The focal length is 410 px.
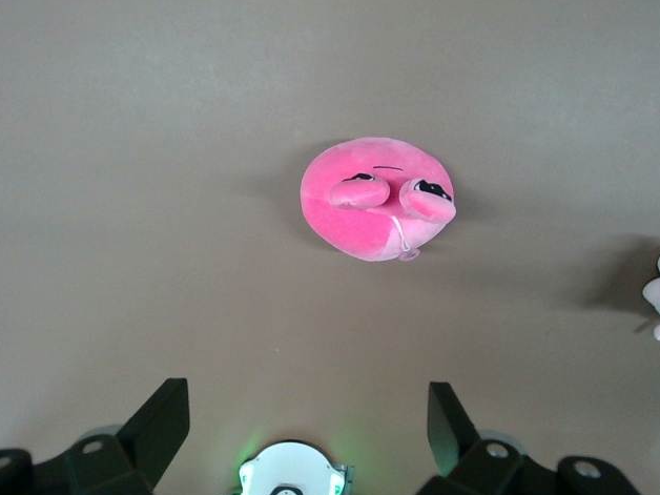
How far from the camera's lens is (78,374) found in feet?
2.276

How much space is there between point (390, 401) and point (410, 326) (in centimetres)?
14.3

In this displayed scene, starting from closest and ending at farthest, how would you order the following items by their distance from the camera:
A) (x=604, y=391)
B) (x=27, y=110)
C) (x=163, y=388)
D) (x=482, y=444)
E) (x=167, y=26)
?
(x=482, y=444) → (x=163, y=388) → (x=167, y=26) → (x=27, y=110) → (x=604, y=391)

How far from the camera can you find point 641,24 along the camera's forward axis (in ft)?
1.682

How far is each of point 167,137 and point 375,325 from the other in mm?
415

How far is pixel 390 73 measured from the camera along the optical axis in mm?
542

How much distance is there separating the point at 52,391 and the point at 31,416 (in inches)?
2.84

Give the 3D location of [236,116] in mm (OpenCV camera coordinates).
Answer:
(-128, -182, 566)

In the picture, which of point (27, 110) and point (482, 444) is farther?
point (27, 110)

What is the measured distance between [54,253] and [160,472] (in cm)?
63.5

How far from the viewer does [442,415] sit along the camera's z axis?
0.126 m

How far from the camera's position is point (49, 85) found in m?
0.567

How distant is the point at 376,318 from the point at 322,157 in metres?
0.269

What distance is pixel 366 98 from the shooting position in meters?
0.551

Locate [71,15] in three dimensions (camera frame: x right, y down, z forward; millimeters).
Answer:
(-341, -307, 542)

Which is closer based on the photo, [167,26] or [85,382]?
[167,26]

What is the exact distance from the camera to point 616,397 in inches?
25.69

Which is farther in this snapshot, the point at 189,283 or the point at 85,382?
the point at 85,382

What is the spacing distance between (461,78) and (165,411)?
1.783 feet

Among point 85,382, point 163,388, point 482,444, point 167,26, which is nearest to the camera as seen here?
point 482,444

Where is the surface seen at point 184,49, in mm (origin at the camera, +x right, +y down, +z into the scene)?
(-195, -264, 547)

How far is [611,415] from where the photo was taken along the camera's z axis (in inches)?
26.06

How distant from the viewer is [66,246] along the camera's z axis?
2.069 feet
